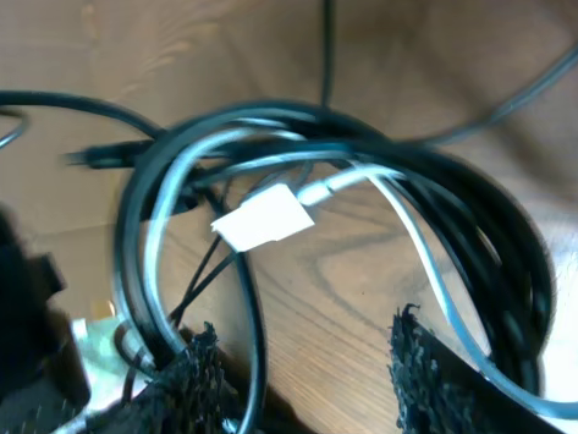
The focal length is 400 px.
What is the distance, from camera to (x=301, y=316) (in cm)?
34.4

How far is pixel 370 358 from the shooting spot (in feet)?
0.918

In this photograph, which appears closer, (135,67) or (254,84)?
(254,84)

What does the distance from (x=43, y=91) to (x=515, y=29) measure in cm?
87.7

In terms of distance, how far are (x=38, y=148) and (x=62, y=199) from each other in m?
0.112

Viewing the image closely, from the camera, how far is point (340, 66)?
258 millimetres

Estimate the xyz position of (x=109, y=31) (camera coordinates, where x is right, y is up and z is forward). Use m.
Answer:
(-0.326, 0.337, 0.716)

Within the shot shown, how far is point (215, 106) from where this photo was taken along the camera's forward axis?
414 mm

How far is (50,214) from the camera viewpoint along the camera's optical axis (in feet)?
2.699

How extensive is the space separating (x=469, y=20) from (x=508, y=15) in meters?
0.018

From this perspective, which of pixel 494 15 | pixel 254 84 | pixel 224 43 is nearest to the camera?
pixel 494 15

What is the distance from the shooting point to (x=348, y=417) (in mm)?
311

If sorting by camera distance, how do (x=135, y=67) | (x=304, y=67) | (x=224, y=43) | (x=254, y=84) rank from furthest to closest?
(x=135, y=67) > (x=224, y=43) > (x=254, y=84) > (x=304, y=67)

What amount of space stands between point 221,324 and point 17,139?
0.600m

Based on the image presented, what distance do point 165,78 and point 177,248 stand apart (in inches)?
9.39

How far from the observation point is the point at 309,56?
0.282 metres

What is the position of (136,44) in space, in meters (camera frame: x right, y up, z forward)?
(-0.232, 0.262, 0.600)

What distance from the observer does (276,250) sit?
0.359 metres

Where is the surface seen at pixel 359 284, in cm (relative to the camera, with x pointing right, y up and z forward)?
(5.0, -4.7, 27.7)

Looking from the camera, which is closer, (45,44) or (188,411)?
(188,411)

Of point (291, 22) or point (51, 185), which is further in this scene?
point (51, 185)

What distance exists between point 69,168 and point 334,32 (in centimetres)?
75.6

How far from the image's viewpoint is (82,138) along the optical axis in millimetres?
841
